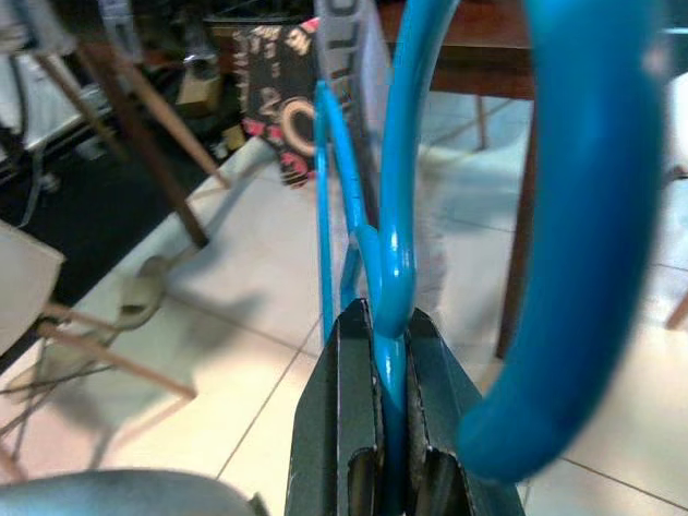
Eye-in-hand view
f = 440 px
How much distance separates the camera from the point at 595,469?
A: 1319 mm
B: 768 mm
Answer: B
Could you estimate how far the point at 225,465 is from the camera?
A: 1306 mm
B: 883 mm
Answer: B
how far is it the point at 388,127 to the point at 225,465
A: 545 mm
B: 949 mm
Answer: B
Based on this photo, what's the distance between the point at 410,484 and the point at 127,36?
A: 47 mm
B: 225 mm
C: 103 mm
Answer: B
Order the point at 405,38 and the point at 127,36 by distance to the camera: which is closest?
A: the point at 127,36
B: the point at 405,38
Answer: B
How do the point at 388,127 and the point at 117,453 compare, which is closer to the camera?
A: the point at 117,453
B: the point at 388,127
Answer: B
